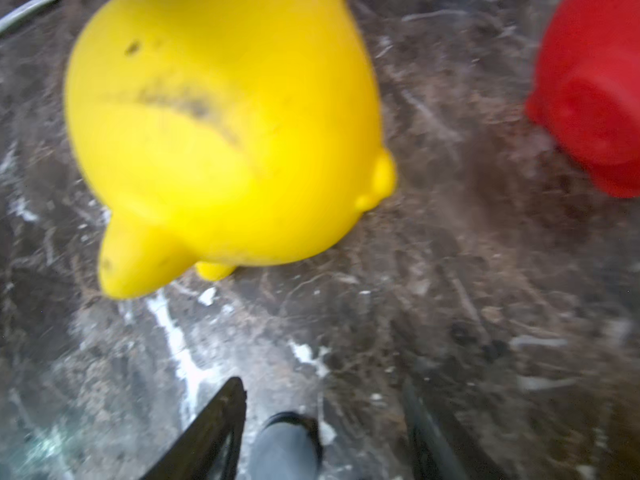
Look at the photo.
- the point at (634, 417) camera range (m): 0.114
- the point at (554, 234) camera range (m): 0.137
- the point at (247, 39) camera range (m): 0.071
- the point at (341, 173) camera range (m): 0.082
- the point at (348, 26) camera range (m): 0.088
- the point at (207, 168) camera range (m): 0.072
